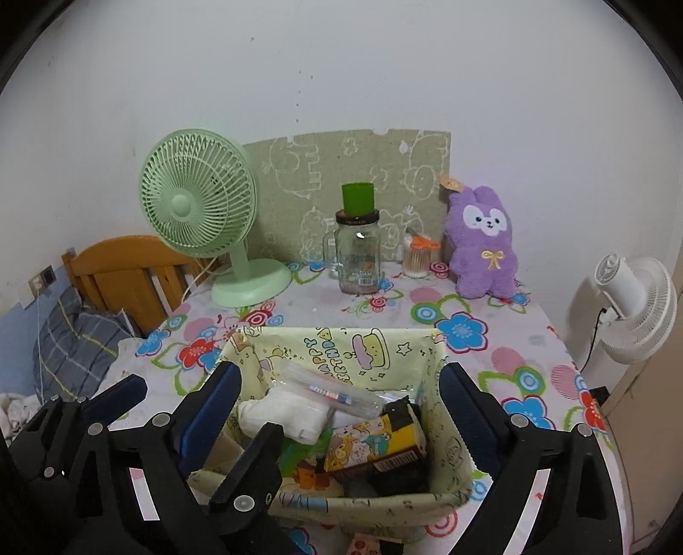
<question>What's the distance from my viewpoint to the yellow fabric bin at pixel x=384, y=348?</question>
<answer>0.230 meters</answer>
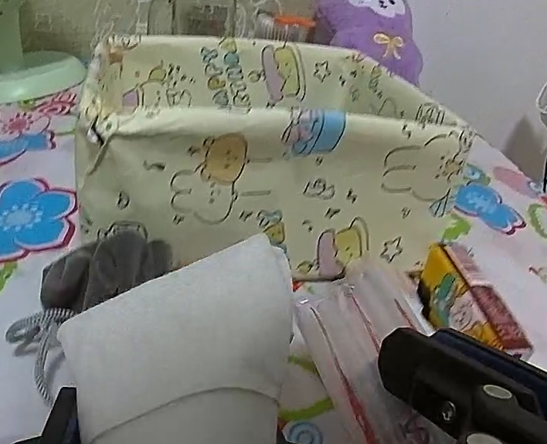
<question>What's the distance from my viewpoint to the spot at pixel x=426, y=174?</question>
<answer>0.236 meters</answer>
